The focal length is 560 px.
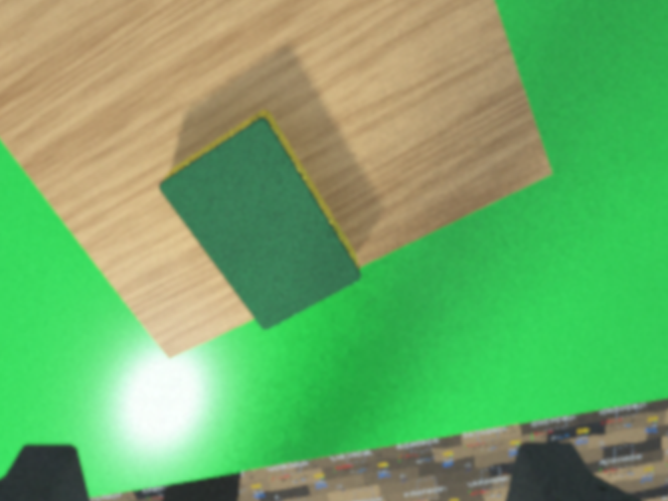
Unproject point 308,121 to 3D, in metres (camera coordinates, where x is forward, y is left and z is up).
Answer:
(0.317, 0.015, 0.069)

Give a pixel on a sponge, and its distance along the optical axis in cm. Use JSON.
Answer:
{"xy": [262, 222], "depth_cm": 30.2}

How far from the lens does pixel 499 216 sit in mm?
346

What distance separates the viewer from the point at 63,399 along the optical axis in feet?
1.226

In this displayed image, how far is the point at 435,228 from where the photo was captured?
1.132 feet

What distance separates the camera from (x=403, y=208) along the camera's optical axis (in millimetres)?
339

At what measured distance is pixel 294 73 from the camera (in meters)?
0.307

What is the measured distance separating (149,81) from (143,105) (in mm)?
13

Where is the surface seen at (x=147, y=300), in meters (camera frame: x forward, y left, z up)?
(0.350, 0.119, -0.032)

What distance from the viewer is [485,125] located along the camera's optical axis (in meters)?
0.325

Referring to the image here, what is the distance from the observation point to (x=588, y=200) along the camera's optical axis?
1.135ft

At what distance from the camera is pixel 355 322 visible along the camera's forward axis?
36.6cm
